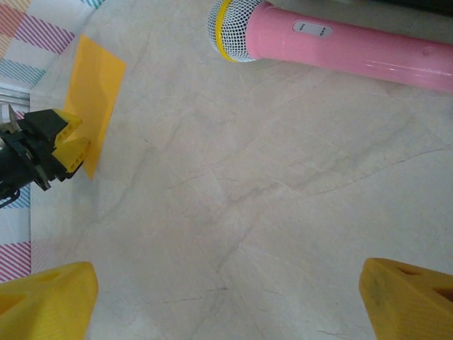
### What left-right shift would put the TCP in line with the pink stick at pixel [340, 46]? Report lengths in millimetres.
Right: 68 mm.

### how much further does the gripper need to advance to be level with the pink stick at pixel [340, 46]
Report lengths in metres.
About 0.115 m.

